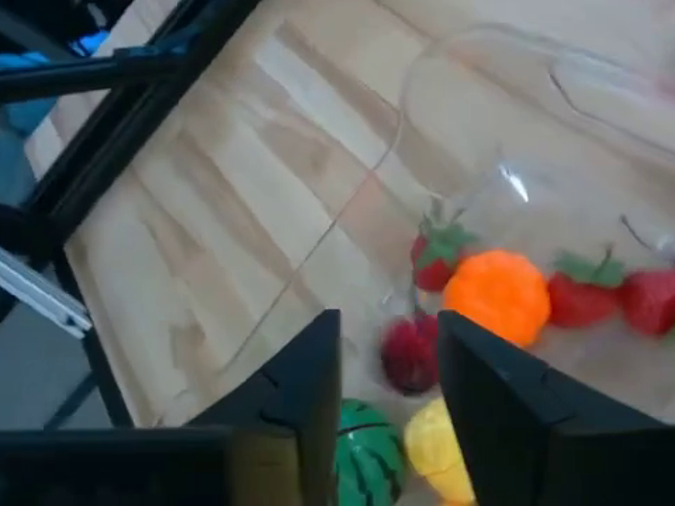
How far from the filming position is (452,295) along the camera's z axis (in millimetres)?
230

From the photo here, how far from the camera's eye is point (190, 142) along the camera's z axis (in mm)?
428

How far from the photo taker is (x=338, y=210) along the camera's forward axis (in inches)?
12.92

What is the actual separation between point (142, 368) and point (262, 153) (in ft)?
0.667

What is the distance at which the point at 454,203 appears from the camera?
28.6 centimetres

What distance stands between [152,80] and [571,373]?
41.7 centimetres

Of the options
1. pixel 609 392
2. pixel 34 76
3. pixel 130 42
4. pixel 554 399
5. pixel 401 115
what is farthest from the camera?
pixel 130 42

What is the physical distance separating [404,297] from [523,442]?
0.729 ft

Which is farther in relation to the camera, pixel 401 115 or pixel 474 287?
pixel 401 115

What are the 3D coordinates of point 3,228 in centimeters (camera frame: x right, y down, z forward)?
(-30.1, -2.2, 42.2)

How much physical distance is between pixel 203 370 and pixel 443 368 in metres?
0.289

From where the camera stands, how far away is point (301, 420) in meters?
0.059

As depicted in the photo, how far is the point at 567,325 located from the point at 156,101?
0.405 meters

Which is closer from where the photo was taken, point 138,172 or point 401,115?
point 401,115

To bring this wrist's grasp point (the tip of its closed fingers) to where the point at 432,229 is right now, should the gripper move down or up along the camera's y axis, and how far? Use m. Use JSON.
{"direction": "up", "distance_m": 0.031}

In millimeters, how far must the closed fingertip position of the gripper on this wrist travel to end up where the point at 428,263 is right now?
147

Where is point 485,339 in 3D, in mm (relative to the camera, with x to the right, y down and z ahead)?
(28, 16, 86)

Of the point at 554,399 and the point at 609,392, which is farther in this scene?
the point at 609,392

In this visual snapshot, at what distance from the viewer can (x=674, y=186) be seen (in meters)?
0.228

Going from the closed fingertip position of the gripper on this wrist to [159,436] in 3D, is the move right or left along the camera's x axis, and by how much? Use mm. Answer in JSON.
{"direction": "left", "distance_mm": 28}

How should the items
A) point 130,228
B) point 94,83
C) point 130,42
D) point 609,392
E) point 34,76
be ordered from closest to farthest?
point 609,392, point 34,76, point 94,83, point 130,228, point 130,42

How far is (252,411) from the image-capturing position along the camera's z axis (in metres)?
0.061

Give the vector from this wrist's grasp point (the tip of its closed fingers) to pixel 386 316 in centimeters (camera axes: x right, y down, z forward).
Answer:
(1.6, 2.2, 18.1)

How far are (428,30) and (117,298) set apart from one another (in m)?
0.347

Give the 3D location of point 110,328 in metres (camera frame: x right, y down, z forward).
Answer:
(-0.202, 0.067, 0.414)

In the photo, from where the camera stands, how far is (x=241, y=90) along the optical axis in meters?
0.413

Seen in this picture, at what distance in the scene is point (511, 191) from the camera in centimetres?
27.0
